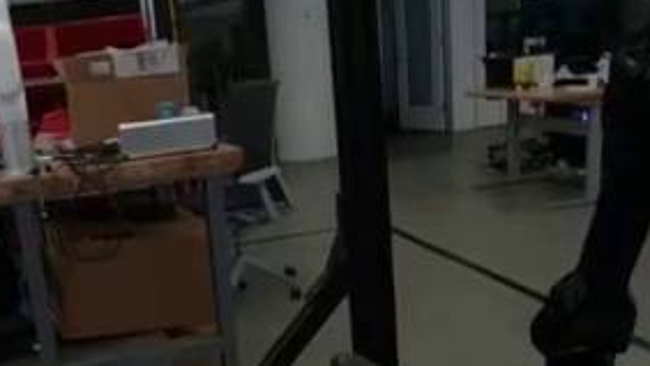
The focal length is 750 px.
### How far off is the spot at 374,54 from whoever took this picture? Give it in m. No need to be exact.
0.69 m

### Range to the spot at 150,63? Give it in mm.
2563 mm

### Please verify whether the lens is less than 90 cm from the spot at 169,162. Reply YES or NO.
NO

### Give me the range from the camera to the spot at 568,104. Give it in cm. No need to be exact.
539 cm

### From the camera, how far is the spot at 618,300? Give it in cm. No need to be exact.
79 cm

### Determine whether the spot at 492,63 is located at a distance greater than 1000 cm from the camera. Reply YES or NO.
NO

